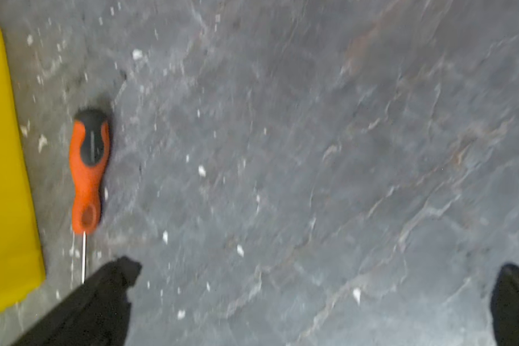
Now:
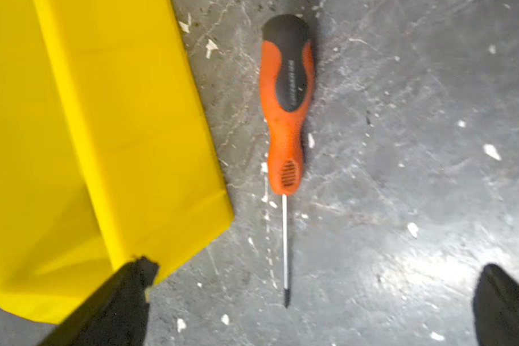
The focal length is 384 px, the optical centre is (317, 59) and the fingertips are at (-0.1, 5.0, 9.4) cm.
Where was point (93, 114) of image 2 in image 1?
out of view
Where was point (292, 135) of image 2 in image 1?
[91, 185]
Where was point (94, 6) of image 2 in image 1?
out of view
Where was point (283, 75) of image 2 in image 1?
[86, 142]
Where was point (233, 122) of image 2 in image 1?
[53, 196]
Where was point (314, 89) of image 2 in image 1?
[109, 155]
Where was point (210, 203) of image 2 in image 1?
[25, 261]
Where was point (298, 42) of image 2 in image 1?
[98, 121]
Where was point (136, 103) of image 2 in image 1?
out of view
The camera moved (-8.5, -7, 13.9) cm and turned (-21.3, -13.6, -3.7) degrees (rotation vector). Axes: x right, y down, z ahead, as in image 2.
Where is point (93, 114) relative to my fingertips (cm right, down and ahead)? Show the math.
Match in image 1: out of view, so can't triangulate
Depth ≈ 17.4 cm
Right of the camera ≈ -10.2 cm
Down from the camera ≈ 2.3 cm
From the fingertips = (right, down, depth) - fingertips = (-10.2, 2.3, 17.4) - (-0.1, 5.0, 9.4) = (-10.1, -2.7, 8.0) cm
Would the fingertips close on that exact spot? no
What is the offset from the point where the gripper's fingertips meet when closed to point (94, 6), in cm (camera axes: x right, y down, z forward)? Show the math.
Match in image 1: out of view, so can't triangulate
Depth ≈ 19.0 cm
Right of the camera ≈ -11.0 cm
Down from the camera ≈ -2.4 cm
From the fingertips = (right, down, depth) - fingertips = (-11.0, -2.4, 19.0) - (-0.1, 5.0, 9.4) = (-10.9, -7.4, 9.6) cm
Would the fingertips close on that exact spot? no
